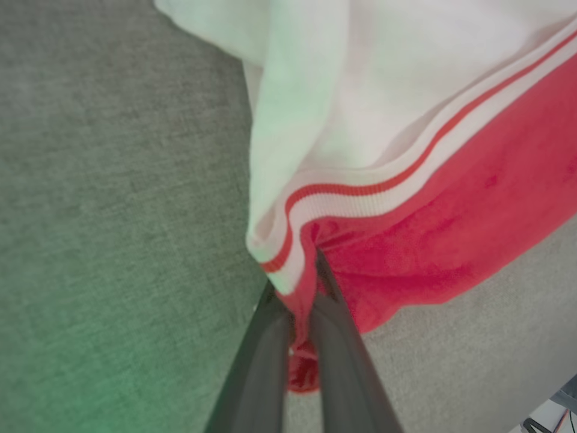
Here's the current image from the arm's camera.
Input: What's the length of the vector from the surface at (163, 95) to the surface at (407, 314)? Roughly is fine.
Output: 5 inches or so.
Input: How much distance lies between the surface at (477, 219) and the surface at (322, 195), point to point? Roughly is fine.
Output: Best guess: 3 inches.
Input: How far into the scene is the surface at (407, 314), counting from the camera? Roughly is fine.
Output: 5 inches, roughly.
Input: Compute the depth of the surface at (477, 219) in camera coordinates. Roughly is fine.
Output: Looks like 5 inches.
